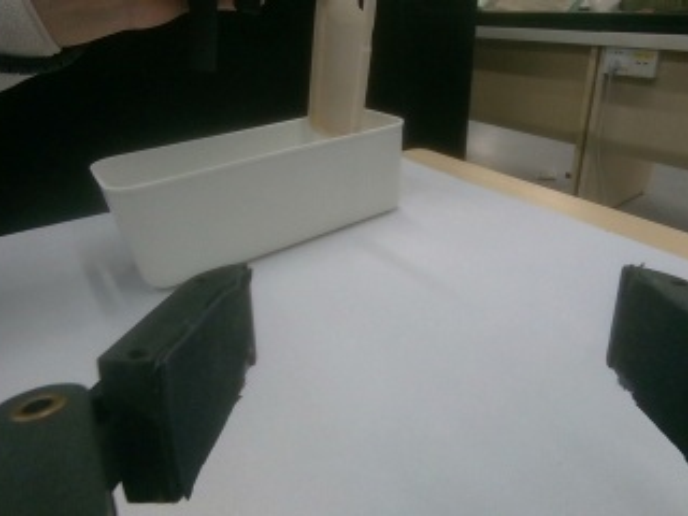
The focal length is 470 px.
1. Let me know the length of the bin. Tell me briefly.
At full length, the bin measures close to 25.9 cm.
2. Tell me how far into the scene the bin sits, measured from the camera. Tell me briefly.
From where the picture was taken, the bin is about 40.0 cm away.
